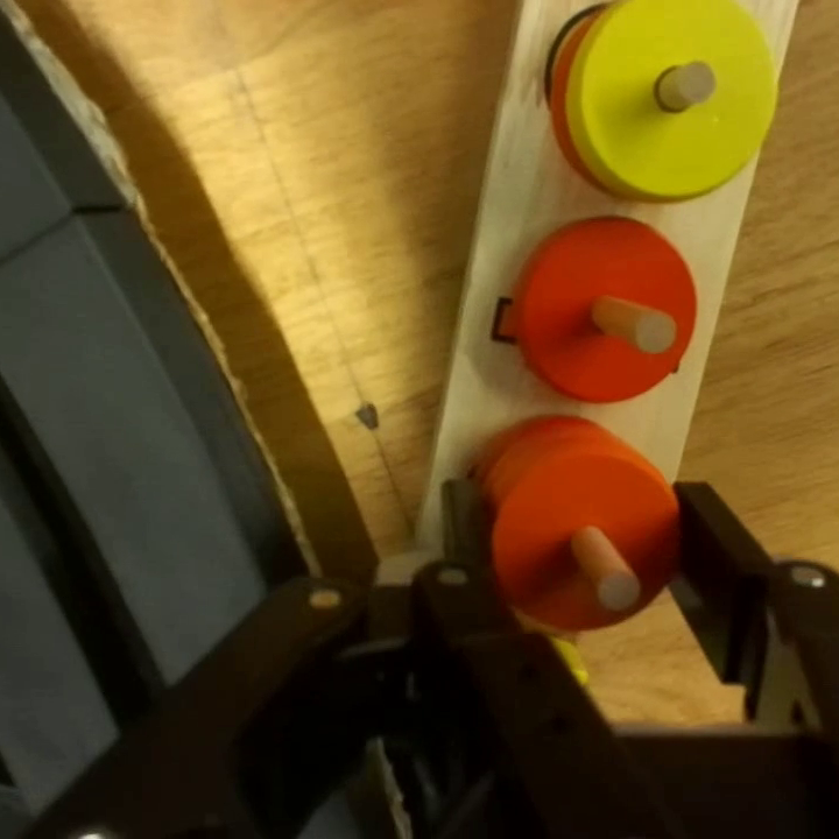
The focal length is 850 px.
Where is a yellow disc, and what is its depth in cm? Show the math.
Pixel: (662, 155)
Edges: (566, 100), (775, 100)
Apparent size = 775 - 566 = 209 px
True size ≈ 3.6 cm
Depth = focal length · true size / apparent size = 850 · 3.6 / 209 = 14.6 cm
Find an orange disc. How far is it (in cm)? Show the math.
Pixel: (605, 258)
Edges: (605, 217), (605, 401)
Apparent size = 401 - 217 = 184 px
True size ≈ 3.5 cm
Depth = focal length · true size / apparent size = 850 · 3.5 / 184 = 16.2 cm
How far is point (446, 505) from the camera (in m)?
0.157
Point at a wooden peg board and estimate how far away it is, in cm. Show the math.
Pixel: (538, 196)
Edges: (467, 267), (715, 314)
Apparent size = √((715 - 467)² + (314 - 267)²) = 252 px
True size ≈ 5.2 cm
Depth = focal length · true size / apparent size = 850 · 5.2 / 252 = 17.5 cm
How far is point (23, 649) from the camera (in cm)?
15.2
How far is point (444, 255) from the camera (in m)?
0.186
